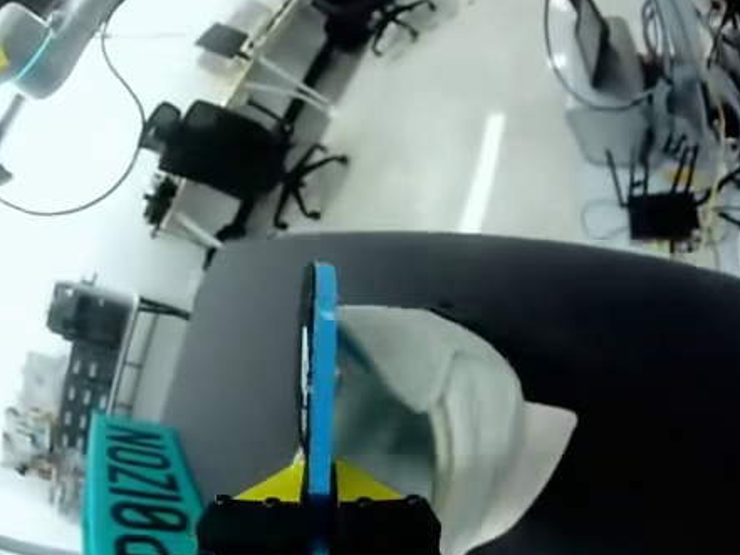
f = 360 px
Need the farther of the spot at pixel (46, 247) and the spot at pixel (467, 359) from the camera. spot at pixel (46, 247)
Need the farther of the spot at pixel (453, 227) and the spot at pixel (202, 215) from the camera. spot at pixel (202, 215)
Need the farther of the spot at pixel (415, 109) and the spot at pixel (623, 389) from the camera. spot at pixel (415, 109)
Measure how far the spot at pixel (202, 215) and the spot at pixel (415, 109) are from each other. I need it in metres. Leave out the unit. 1.76
